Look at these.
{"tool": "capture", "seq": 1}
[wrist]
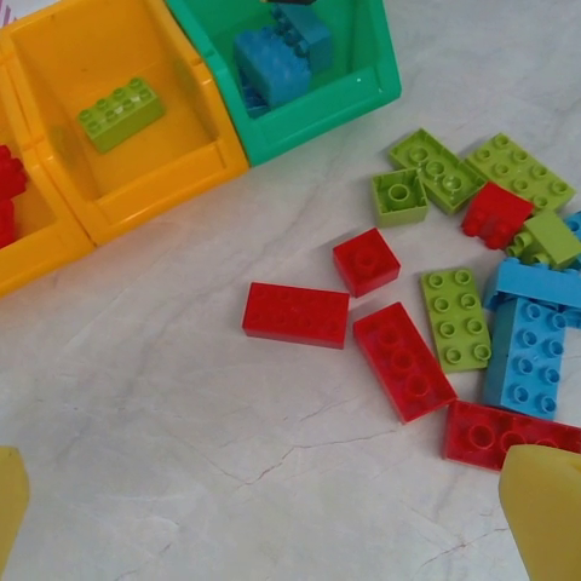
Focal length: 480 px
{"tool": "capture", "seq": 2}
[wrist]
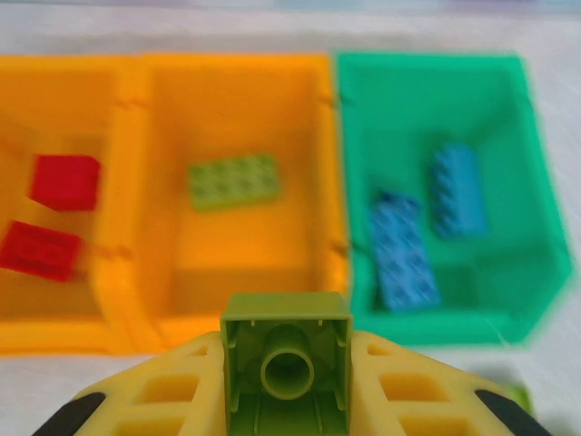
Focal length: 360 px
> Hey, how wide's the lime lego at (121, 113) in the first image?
Around 0.038 m.
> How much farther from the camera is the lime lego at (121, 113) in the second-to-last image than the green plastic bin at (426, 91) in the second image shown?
0.138 m.
